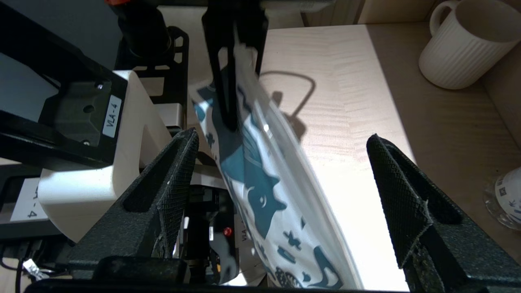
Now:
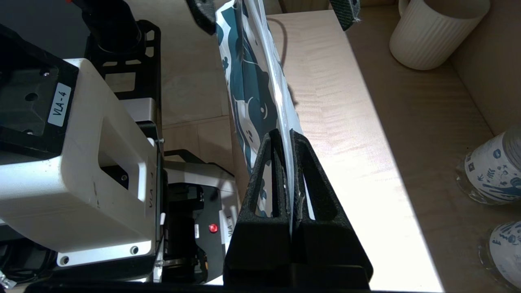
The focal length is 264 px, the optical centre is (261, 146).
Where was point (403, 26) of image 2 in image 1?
[435, 45]
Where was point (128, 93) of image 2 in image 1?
[157, 98]
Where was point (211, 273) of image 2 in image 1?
[223, 276]
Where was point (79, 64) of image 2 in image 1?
[127, 77]
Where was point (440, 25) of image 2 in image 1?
[474, 47]
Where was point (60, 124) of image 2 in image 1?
[112, 135]
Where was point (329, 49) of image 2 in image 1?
[357, 64]
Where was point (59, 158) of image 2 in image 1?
[111, 168]
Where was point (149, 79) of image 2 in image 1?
[177, 85]
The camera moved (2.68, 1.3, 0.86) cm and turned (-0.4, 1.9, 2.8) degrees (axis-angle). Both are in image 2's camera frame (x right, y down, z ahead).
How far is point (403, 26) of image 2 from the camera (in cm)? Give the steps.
Match in image 1: (435, 45)
Lens distortion: small
Without the rotation = (435, 45) rotated by (0.4, -1.9, -2.8) degrees = (418, 37)
Parallax in x = 418 - 403 = 15 px
Pixels from centre = 418 - 261 = 157 px
Depth = (focal length · move right - pixels from centre · move ahead) / parallax = (264 · 2.68 - 157 · 0.86) / 15 = (707.52 - 135.02) / 15 = 572.5 / 15 = 38.2 cm
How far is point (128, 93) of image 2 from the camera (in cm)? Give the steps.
Match in image 1: (157, 98)
Lens distortion: small
Without the rotation = (157, 98) rotated by (0.4, -1.9, -2.8) degrees = (144, 101)
Parallax in x = 144 - 128 = 16 px
Pixels from centre = 144 - 261 = -117 px
Depth = (focal length · move right - pixels from centre · move ahead) / parallax = (264 · 2.68 - (-117) · 0.86) / 16 = (707.52 - (-100.62)) / 16 = 808.14 / 16 = 50.5 cm
